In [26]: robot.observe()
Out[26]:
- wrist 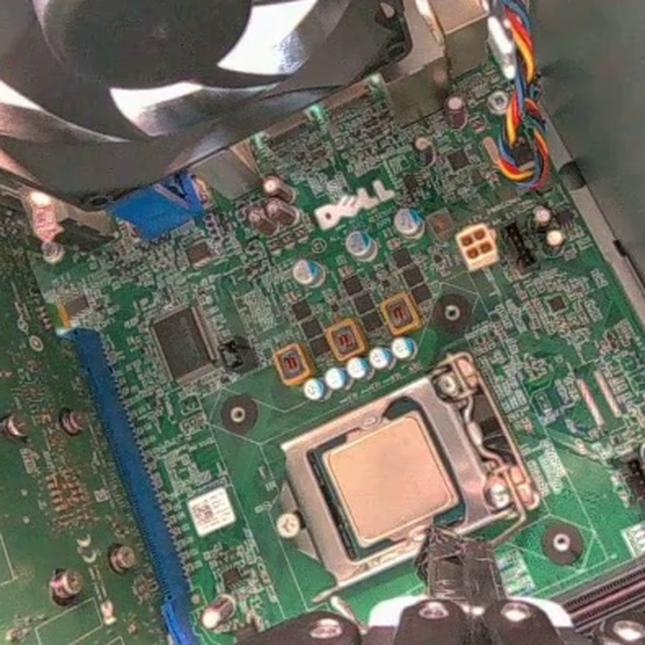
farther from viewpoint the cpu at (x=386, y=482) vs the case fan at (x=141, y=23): cpu
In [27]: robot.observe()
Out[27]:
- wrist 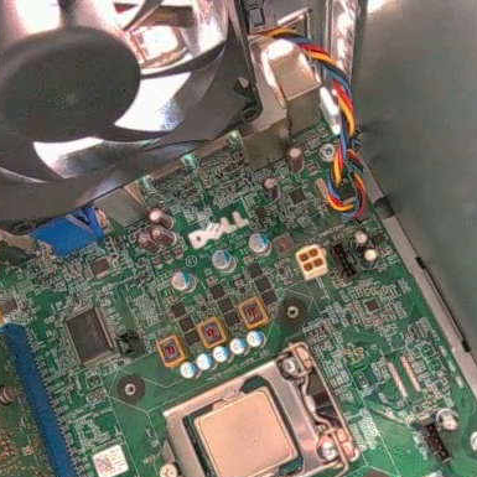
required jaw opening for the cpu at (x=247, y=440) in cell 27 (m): 0.03
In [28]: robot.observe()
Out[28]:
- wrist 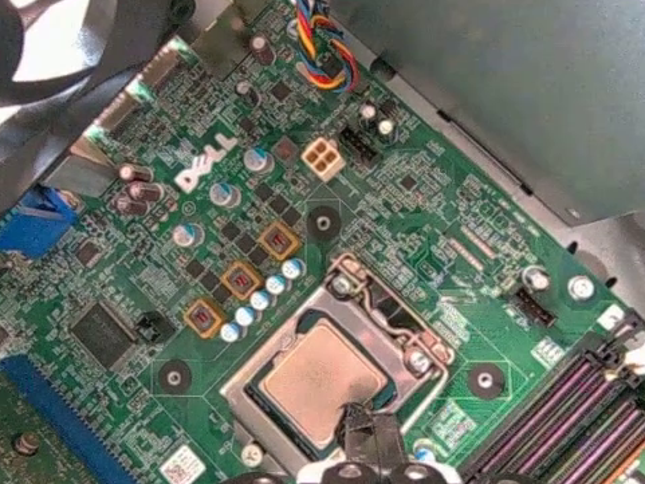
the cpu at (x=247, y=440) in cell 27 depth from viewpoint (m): 0.20
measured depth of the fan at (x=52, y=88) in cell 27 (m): 0.12
